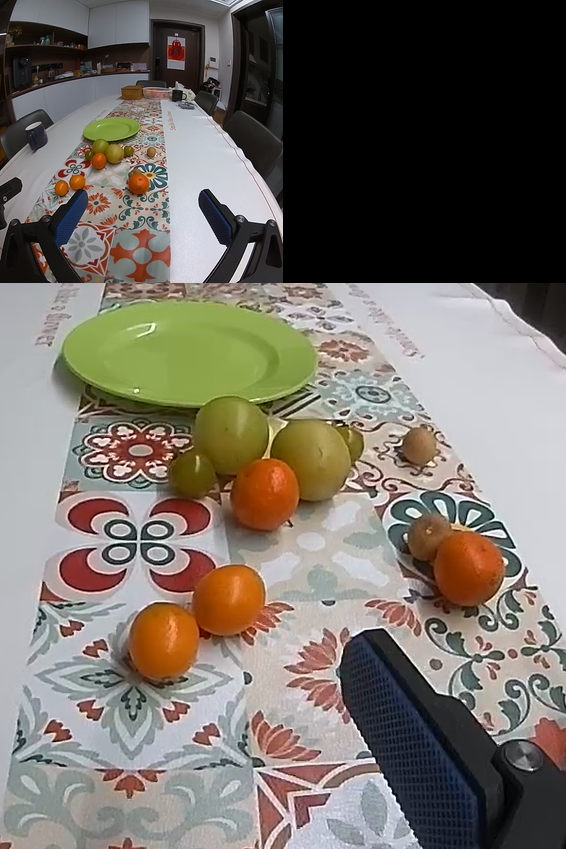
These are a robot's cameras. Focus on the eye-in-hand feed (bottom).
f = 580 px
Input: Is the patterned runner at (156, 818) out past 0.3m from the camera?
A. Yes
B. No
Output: B
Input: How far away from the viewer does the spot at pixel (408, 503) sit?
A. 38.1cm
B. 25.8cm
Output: A
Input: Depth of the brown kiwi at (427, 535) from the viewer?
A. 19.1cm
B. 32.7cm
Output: B
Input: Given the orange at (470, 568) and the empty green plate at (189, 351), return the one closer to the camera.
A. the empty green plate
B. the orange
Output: B
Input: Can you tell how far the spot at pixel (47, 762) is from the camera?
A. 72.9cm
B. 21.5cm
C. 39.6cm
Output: B
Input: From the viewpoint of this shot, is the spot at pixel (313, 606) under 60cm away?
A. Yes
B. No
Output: A
